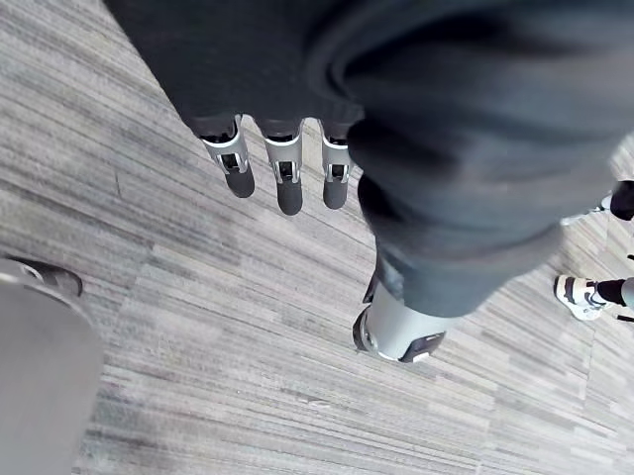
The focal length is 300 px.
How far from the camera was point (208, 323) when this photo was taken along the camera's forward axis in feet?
1.824

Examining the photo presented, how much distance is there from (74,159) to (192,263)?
0.800 ft

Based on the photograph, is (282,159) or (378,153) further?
(282,159)

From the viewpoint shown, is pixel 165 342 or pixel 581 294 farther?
pixel 581 294

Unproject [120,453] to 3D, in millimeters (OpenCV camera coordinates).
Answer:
(-338, 333, 489)

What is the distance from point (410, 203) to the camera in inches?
2.41

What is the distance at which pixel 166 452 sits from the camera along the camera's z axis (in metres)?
0.518

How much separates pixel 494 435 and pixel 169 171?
3.627 ft

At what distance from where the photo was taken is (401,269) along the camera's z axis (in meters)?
0.079

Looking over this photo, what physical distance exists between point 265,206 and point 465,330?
0.662 metres

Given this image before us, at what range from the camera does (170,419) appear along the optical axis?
20.63 inches

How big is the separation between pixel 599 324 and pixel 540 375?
0.451 m

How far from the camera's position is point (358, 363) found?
69.4 cm

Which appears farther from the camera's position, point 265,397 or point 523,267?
point 265,397

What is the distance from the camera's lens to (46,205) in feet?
1.500

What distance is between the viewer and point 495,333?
36.03 inches

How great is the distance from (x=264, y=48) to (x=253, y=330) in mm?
582

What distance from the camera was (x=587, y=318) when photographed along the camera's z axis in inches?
43.81

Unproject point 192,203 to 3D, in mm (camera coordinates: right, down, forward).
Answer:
(-245, -87, 548)

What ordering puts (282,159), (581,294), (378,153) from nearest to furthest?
(378,153) < (282,159) < (581,294)

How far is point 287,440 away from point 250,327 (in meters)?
0.250

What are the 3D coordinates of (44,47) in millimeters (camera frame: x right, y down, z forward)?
(-447, -323, 457)

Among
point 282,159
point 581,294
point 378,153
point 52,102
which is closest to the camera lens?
point 378,153
